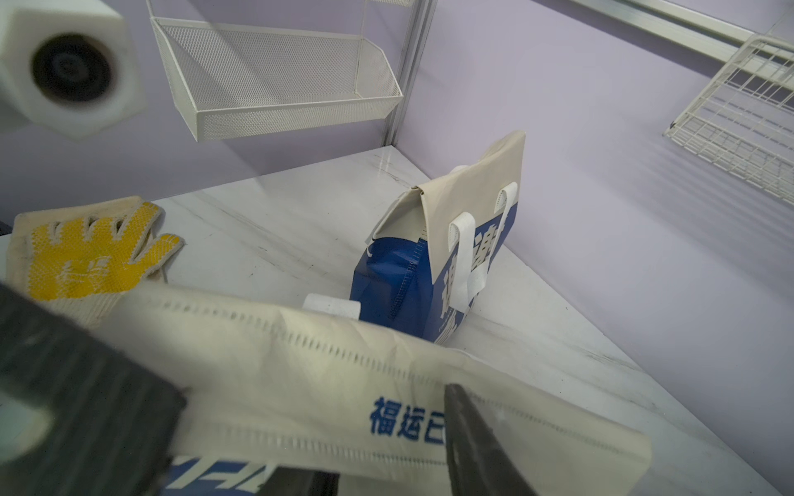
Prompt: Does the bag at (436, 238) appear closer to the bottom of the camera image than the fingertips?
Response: no

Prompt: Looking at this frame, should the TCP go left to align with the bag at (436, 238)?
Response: no

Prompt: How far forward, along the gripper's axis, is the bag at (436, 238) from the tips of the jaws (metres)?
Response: roughly 0.139 m

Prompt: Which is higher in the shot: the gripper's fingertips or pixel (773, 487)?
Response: the gripper's fingertips

